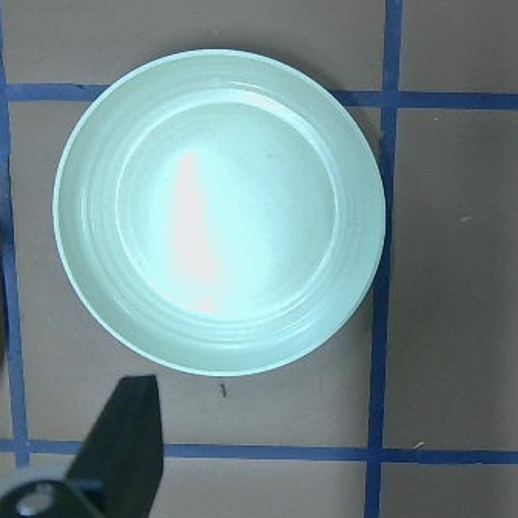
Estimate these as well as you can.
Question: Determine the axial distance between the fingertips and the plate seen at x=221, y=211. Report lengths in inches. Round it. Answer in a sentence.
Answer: The axial distance from the jaws to the plate seen at x=221, y=211 is 11 inches.

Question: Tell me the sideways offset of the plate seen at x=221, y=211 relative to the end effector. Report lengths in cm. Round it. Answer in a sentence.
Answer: The lateral offset of the plate seen at x=221, y=211 from the gripper fingertips is 8 centimetres to the left.

